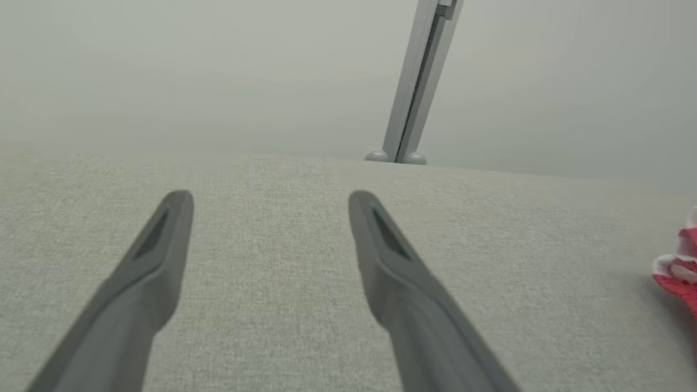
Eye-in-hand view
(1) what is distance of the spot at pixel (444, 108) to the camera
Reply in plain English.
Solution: About 73.3 cm from the camera.
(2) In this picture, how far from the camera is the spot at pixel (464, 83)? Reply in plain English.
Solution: Maybe 71.2 cm.
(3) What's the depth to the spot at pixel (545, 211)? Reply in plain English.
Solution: Close to 39.3 cm.
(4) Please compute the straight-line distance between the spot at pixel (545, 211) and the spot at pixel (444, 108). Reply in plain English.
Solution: About 37.8 cm, straight-line.
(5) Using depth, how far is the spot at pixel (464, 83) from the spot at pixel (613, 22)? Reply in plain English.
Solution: Best guess: 23.8 cm.
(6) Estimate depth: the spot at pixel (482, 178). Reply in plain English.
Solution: About 44.4 cm.
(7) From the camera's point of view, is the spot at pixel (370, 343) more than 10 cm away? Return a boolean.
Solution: True
